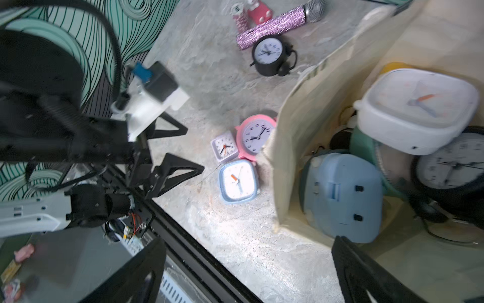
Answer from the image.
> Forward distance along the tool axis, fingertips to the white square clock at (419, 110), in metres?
0.135
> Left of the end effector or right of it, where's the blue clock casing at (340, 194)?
right
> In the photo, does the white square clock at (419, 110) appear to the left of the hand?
no
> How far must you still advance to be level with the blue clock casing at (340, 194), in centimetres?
8.4
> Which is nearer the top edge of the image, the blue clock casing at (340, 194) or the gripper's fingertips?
the blue clock casing at (340, 194)
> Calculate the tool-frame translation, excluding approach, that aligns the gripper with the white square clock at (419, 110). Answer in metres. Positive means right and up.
0.200, 0.037
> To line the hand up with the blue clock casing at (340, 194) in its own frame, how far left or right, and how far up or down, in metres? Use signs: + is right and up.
0.101, -0.035
